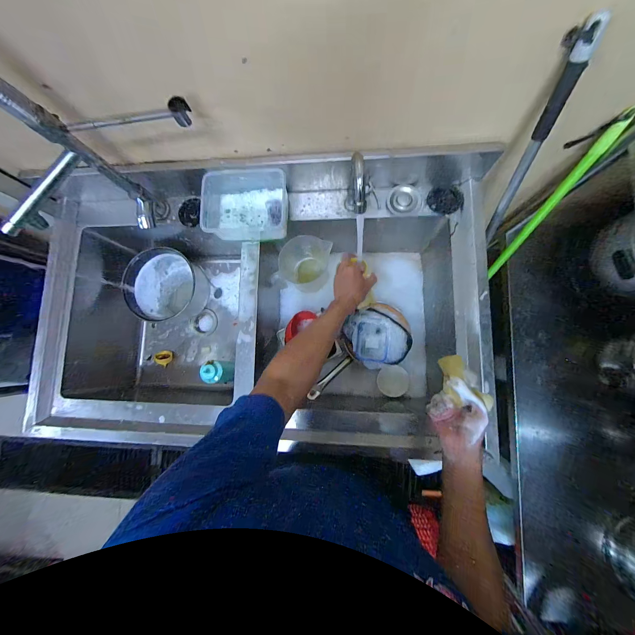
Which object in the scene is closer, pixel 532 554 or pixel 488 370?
pixel 488 370

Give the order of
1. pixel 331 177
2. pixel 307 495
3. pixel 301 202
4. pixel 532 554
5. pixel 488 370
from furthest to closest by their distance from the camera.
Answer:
pixel 532 554 → pixel 301 202 → pixel 331 177 → pixel 488 370 → pixel 307 495

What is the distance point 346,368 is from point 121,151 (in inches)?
32.06

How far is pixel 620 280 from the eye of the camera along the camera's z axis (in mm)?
701

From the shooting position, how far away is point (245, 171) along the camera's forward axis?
0.669 m

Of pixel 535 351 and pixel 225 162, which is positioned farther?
pixel 535 351

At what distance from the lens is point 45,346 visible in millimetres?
764

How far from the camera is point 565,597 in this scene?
0.756 metres

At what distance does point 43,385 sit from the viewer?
0.756 m

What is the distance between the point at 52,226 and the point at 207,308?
0.505 metres

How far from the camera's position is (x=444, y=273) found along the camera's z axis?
0.715 metres

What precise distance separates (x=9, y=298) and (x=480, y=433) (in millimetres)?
1638

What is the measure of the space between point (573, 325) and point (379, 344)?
1.875 feet

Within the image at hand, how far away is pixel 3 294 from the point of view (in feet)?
3.362

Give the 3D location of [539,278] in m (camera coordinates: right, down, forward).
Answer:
(0.683, -0.120, 0.824)

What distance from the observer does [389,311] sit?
83.6 centimetres

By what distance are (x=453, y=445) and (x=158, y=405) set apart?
0.707 meters

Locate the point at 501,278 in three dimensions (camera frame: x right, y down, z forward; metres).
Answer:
(0.607, -0.127, 0.882)

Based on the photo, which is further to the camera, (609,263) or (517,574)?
(517,574)

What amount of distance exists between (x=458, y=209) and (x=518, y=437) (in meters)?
0.722

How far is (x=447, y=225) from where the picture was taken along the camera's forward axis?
2.252ft

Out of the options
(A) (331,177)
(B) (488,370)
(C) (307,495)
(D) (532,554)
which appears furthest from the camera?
(D) (532,554)

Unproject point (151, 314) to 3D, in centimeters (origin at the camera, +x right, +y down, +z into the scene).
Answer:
(-60.1, -1.2, 97.0)
